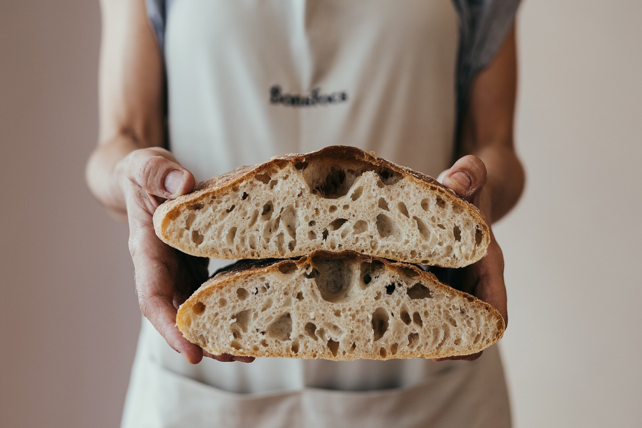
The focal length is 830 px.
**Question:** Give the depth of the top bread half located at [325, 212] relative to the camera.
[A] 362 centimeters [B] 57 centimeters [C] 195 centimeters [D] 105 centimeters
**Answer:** [B]

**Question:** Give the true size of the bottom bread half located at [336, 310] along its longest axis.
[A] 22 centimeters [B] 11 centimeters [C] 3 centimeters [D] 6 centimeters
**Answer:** [A]

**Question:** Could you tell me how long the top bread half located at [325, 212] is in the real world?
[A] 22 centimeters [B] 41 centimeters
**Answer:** [A]

